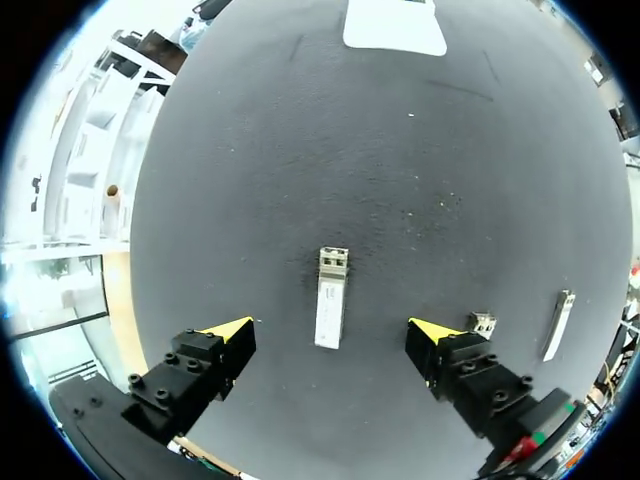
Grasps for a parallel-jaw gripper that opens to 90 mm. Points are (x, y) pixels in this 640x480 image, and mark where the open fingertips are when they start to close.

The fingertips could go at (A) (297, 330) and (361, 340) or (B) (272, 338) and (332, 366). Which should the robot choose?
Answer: A

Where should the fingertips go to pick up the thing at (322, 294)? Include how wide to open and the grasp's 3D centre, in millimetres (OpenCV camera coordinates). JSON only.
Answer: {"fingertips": [[300, 294], [366, 303]], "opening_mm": 37, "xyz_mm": [2, 30, 113]}

